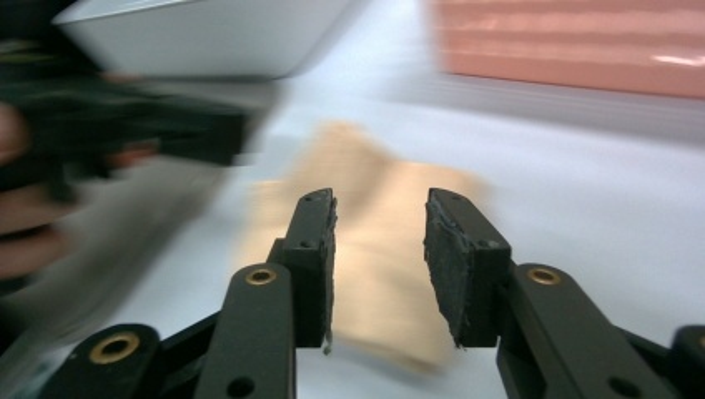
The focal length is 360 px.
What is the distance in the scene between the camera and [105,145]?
0.481 ft

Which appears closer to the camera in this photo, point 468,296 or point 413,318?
point 468,296

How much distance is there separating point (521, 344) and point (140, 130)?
154mm

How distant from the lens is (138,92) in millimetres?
159

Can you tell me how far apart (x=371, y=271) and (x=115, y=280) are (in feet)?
0.513

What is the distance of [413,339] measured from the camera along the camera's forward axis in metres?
0.137

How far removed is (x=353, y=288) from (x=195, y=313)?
86 mm

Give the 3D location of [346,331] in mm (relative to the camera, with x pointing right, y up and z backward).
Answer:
(-2, -54, -148)

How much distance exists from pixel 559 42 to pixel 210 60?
0.270 m

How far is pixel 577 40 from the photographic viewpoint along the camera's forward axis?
0.559ft

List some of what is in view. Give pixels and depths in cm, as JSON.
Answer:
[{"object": "sock", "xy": [366, 250], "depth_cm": 16.8}]

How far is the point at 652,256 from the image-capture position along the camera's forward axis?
13.0 centimetres

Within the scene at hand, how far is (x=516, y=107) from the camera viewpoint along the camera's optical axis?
19.8 centimetres

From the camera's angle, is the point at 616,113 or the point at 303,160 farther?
the point at 303,160

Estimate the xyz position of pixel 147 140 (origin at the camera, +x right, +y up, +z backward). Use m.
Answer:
(-0.085, 0.025, -0.150)

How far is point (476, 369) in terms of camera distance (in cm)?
12.6

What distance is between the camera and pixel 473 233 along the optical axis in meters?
0.074

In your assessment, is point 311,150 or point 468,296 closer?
point 468,296
